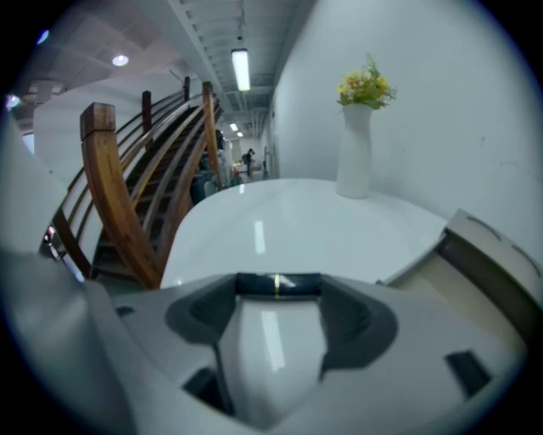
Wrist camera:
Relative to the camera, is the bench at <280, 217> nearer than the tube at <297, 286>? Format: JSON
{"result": false}
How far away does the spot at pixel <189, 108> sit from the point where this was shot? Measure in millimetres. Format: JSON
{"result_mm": 3146}
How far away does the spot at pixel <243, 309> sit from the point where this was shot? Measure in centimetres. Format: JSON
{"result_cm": 9.5}
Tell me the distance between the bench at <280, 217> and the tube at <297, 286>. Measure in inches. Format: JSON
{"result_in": 6.5}
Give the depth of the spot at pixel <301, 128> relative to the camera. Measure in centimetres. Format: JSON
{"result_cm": 115.2}
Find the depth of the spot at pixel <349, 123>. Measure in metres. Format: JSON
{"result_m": 0.252}
